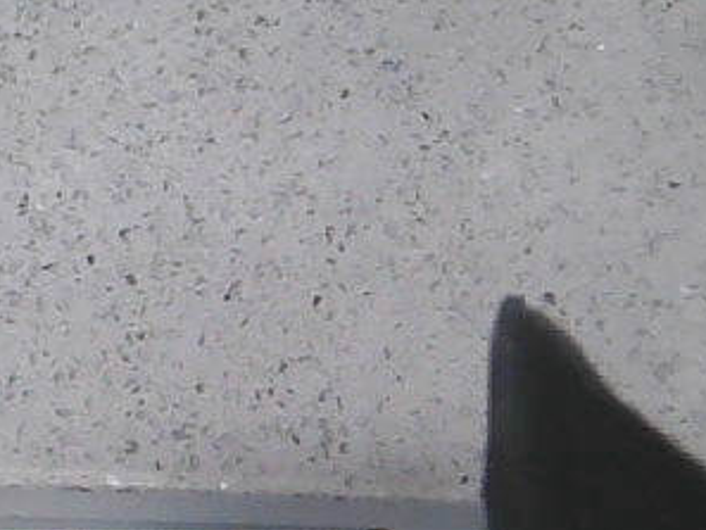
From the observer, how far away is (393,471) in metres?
0.255

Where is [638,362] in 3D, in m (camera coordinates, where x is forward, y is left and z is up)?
(0.274, -0.062, -0.021)

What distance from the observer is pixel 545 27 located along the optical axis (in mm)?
302

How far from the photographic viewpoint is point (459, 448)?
0.260 m

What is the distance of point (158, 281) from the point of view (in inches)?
10.25

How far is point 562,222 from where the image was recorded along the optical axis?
283mm

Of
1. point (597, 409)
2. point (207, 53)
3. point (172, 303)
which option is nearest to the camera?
point (597, 409)

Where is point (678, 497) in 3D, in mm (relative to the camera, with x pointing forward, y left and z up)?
(90, -23, -16)

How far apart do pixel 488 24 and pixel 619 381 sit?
93 mm

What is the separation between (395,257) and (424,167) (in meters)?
0.024

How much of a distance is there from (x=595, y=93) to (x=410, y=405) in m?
0.094

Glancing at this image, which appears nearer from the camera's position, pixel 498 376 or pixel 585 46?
pixel 498 376

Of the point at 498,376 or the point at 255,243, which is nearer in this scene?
the point at 498,376

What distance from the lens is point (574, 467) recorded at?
9.7 centimetres

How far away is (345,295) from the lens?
0.877 feet

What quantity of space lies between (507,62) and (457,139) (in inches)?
1.03

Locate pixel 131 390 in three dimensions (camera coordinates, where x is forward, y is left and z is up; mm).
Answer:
(251, 47, -27)

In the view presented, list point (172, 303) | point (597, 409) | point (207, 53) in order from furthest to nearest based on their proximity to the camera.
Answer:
point (207, 53)
point (172, 303)
point (597, 409)

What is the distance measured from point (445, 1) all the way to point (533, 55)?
1.03 inches

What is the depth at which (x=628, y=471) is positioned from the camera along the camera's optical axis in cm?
9.3

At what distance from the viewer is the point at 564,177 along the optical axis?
287 mm

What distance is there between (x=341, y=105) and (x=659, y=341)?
8.9cm

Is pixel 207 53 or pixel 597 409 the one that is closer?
pixel 597 409
